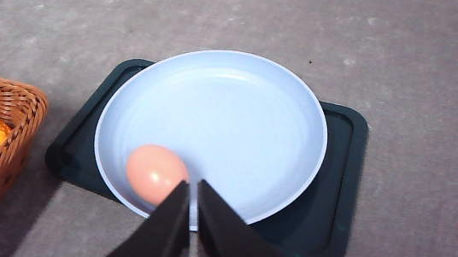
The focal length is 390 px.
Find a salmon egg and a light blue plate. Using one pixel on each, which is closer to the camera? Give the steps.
Salmon egg: at (155, 170), depth ≈ 29.4 cm
Light blue plate: at (240, 119), depth ≈ 36.5 cm
Compare the depths: 29.4 < 36.5
Closer to the camera: salmon egg
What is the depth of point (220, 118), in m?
0.368
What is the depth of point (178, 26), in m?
0.494
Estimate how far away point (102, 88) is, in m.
0.410
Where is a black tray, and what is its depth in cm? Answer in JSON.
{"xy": [308, 231], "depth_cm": 29.0}
